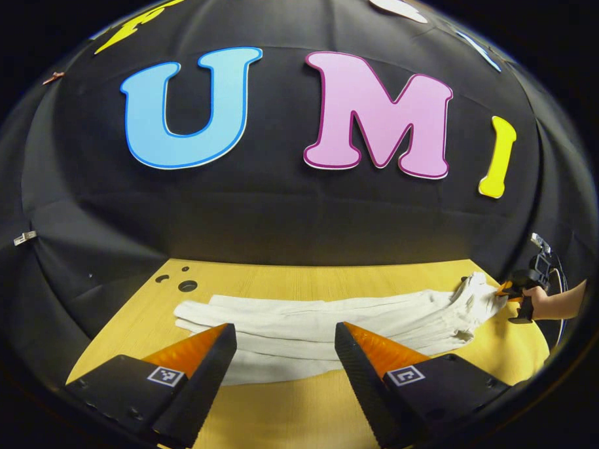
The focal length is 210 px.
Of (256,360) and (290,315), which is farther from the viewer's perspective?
(290,315)

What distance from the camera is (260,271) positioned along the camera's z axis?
58.1cm

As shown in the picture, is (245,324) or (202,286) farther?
(202,286)

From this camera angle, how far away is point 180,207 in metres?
0.46

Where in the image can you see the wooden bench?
[286, 412]

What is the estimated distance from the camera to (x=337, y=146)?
38.0 cm

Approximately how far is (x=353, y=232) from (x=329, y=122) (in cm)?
29.9

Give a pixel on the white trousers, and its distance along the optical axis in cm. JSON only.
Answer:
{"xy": [326, 324], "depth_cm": 37.7}

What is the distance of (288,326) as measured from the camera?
0.37 m

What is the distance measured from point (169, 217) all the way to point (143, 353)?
386 millimetres

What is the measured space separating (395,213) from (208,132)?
18.16 inches

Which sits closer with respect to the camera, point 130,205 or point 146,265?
point 130,205

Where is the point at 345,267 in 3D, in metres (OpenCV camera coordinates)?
(0.139, 0.144, 0.605)

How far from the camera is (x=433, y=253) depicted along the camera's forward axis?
1.832ft

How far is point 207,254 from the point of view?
567 mm

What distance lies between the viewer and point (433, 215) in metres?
0.47

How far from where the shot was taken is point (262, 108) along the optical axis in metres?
0.34

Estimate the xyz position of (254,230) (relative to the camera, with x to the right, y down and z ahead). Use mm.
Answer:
(-112, 17, 509)

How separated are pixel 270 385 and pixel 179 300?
0.33 meters
